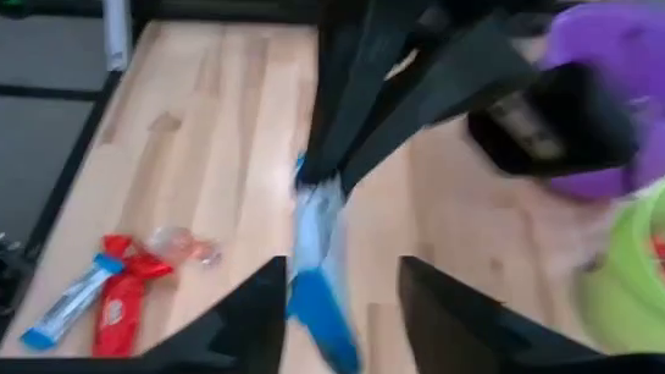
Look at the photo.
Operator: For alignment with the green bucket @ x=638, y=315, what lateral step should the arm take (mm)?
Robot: 218 mm to the right
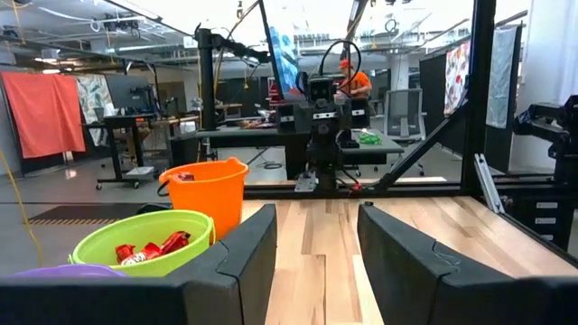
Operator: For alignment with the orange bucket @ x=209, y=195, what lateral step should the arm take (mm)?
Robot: 152 mm to the left
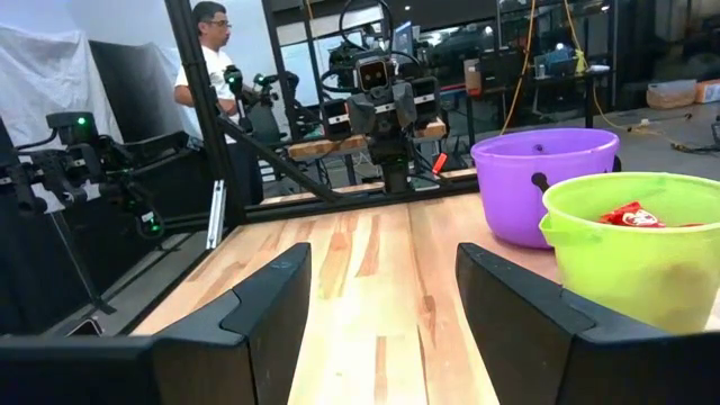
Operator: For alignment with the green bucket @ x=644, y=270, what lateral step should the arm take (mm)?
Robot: 205 mm to the right
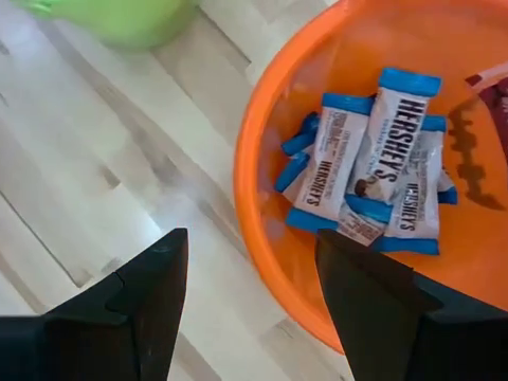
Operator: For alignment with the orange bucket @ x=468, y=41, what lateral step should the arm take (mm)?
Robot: 105 mm to the right
